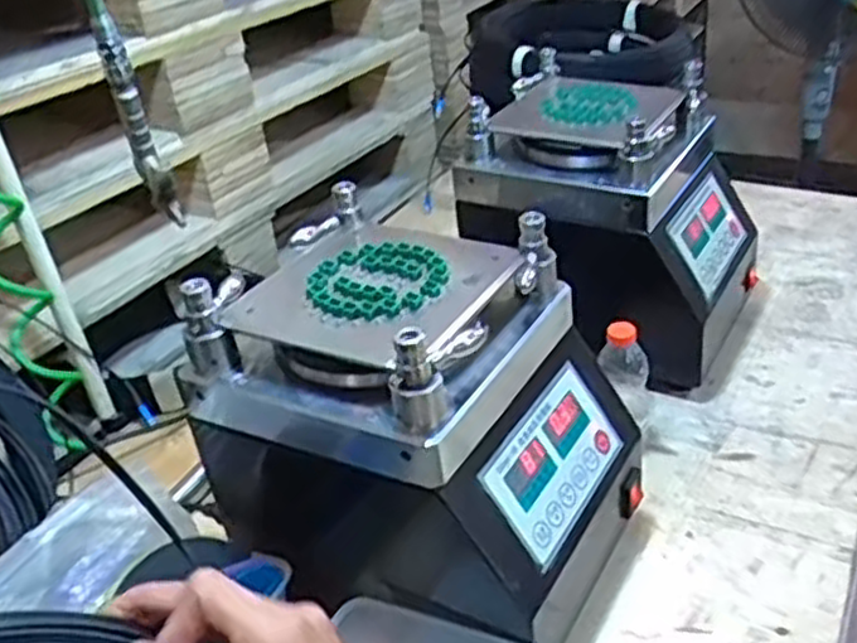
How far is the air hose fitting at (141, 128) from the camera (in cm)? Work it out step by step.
Edge pixels: (93, 0), (174, 224)
Actual span: about 20.7 cm
Span in the image = sqrt((174 - 93)^2 + (224 - 0)^2) = 238 px
Focal length: about 900 px
Depth = focal length * actual span / span in the image = 900 * 20.7 / 238 = 78.3 cm
